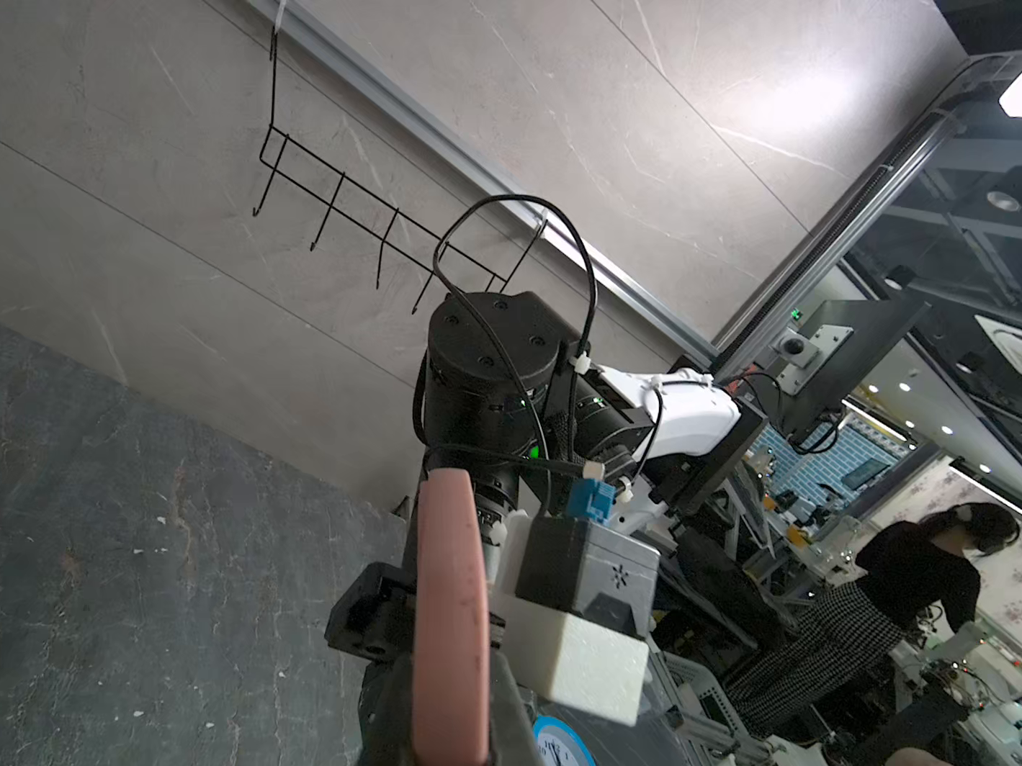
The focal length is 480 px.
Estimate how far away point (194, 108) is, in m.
0.575
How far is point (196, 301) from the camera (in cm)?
67.7
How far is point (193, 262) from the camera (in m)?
0.653
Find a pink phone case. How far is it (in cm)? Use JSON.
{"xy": [449, 569], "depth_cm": 7.9}
